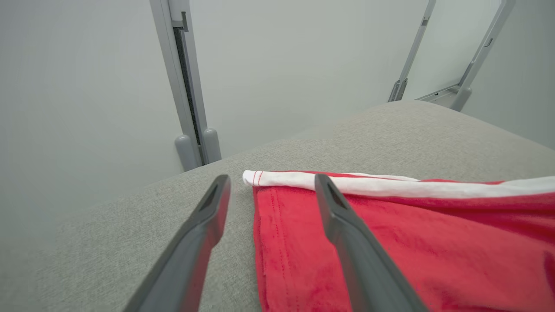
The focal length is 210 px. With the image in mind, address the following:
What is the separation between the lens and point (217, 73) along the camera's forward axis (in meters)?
0.52

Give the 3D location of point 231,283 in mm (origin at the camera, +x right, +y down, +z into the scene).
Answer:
(-32, 99, 157)

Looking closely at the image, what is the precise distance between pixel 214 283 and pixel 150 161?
47.0 centimetres

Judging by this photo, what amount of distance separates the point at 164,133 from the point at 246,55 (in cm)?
27.4

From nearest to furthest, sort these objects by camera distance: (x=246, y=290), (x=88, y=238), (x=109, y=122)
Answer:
(x=246, y=290), (x=88, y=238), (x=109, y=122)

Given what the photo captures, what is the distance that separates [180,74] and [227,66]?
0.360 ft

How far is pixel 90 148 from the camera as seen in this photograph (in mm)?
443

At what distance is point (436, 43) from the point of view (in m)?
1.03

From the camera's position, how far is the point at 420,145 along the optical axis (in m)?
0.34

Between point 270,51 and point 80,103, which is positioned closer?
point 80,103

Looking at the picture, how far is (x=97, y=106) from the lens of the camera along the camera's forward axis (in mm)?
411

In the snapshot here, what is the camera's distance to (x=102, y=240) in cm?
18.9

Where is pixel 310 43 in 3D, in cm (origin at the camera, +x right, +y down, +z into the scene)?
(10.1, -30.6, 61.8)

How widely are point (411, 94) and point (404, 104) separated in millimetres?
818

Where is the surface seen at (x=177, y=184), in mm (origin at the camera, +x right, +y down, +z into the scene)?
(-116, 41, 257)

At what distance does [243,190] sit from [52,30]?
1.304ft

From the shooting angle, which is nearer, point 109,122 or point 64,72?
point 64,72

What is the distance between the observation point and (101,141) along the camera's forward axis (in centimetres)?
44.8

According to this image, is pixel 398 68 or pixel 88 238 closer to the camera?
pixel 88 238

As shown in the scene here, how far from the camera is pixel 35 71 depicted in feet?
1.09

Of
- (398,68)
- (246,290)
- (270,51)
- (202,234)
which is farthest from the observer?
(398,68)

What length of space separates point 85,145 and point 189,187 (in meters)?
0.35

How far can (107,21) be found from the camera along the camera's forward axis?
0.35 meters
